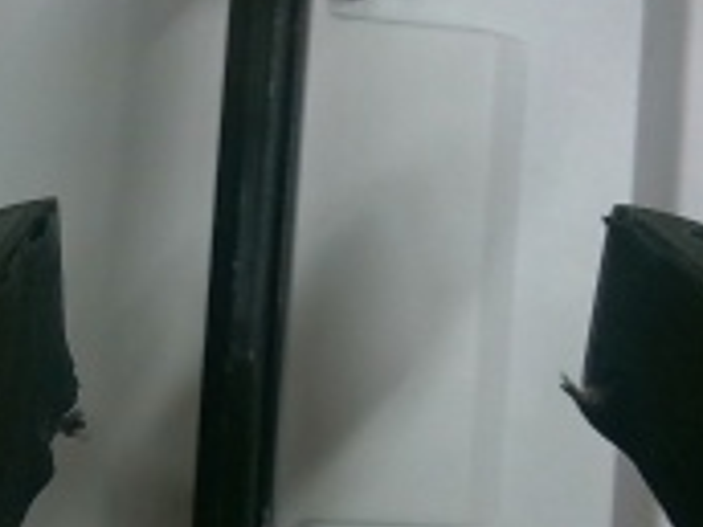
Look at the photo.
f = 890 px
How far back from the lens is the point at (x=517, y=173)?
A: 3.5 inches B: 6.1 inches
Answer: B
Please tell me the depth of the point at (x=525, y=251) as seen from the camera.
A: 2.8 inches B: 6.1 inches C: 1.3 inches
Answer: B
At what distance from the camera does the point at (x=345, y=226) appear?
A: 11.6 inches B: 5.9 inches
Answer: B
